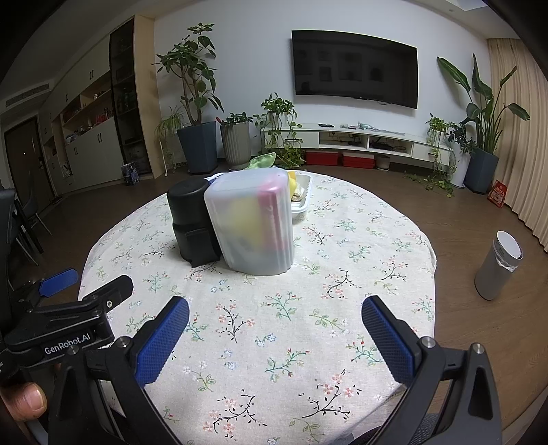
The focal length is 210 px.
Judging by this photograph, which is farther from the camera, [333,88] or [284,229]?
[333,88]

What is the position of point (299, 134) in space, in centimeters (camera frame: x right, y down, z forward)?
(22.2, -93.6, 173.2)

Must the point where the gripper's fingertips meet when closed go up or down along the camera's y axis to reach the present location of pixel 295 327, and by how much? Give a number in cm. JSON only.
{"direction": "down", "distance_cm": 6.4}

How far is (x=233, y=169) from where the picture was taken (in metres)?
2.02

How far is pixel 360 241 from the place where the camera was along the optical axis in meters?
0.33

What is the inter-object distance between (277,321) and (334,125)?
2.10 metres

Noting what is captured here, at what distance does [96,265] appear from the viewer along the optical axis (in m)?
0.31

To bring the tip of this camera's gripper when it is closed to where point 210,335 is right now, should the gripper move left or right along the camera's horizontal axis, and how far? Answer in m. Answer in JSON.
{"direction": "left", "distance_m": 0.075}

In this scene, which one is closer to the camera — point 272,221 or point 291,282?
point 272,221

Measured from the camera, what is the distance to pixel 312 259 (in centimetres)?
30.9

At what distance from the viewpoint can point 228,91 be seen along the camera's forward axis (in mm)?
1782

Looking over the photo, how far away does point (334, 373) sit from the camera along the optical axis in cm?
17.1

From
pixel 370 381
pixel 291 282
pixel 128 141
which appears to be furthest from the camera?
pixel 128 141

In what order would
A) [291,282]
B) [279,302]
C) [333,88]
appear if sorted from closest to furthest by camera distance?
[279,302] < [291,282] < [333,88]

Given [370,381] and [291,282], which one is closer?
[370,381]

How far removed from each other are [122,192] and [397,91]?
3316mm

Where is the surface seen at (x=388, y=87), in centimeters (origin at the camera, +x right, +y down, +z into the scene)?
(116.5, -154.2, 150.4)

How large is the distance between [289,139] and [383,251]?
5.603ft

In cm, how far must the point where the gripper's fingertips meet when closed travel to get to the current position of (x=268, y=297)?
13.6

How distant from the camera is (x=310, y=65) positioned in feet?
5.04

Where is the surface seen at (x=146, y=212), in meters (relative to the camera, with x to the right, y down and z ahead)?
(-0.335, -0.068, 0.472)

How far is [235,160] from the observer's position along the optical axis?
194.9 cm

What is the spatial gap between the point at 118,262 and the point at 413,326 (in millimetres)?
486

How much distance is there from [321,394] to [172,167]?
2.75 m

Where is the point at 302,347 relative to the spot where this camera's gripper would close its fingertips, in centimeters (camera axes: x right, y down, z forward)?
(2.8, 7.9, 7.1)

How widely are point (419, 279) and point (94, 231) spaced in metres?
2.19

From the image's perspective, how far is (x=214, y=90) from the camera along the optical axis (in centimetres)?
177.2
